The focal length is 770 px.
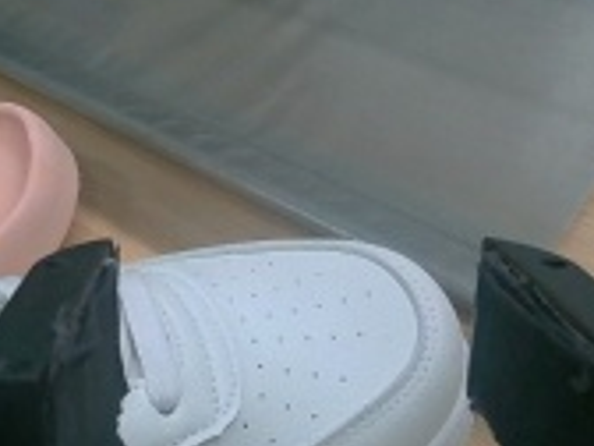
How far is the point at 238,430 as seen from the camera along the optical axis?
6.95 inches

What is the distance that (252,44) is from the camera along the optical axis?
1.335 feet

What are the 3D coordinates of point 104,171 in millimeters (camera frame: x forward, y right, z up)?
(336, -86, 23)

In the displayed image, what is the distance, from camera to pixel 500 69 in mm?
390

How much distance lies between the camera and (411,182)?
1.083 ft

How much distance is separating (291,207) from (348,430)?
0.143 metres

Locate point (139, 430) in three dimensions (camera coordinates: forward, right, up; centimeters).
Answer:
(16.5, -3.5, -4.6)

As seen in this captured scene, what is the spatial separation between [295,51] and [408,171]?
0.351ft

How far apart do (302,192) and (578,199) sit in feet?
0.367

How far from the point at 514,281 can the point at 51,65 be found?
347 mm

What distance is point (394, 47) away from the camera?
404mm

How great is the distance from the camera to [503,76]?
387 millimetres

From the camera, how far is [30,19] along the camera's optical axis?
0.427 metres

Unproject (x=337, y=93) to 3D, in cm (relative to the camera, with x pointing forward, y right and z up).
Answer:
(37.6, 1.9, 6.2)

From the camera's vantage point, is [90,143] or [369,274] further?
[90,143]

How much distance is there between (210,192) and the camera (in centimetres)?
32.7

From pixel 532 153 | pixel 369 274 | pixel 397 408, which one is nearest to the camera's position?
pixel 397 408

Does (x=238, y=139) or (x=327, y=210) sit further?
(x=238, y=139)

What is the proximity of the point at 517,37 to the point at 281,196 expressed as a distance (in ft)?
0.562

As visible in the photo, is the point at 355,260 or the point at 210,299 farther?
the point at 355,260

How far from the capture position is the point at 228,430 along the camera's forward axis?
17.5 cm

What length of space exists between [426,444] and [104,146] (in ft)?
0.694

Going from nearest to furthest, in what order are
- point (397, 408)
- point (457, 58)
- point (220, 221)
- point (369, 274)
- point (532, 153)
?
point (397, 408), point (369, 274), point (220, 221), point (532, 153), point (457, 58)
